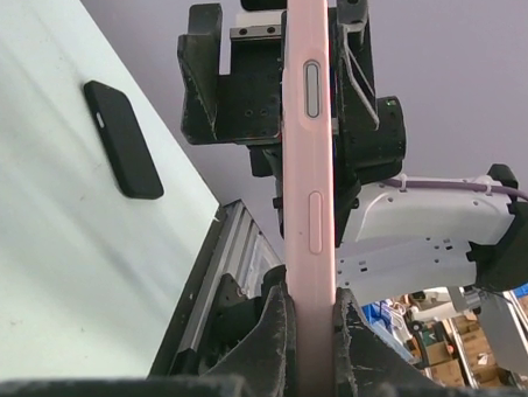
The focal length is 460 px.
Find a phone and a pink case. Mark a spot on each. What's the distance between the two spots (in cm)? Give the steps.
Phone: pixel (111, 108), depth ~ 56.5 cm
Pink case: pixel (308, 120), depth ~ 12.9 cm
Difference across the image ~ 29.2 cm
Depth difference = 56.5 - 12.9 = 43.6 cm
Straight-line distance = sqrt(difference across the image**2 + depth difference**2) = sqrt(29.2**2 + 43.6**2) = 52.5 cm
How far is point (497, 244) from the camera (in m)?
0.494
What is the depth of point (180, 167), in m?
0.704
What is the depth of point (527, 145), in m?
0.820
